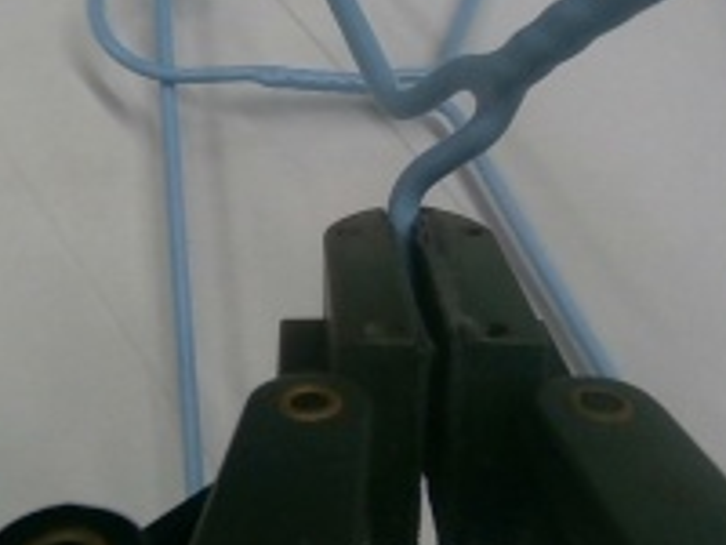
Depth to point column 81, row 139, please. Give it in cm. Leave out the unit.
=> 21.3
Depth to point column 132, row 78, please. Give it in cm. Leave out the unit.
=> 22.2
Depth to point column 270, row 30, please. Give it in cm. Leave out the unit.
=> 23.1
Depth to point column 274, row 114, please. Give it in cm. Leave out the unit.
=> 22.1
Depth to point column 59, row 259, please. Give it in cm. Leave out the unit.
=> 20.1
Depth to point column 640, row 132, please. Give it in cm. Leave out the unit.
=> 23.0
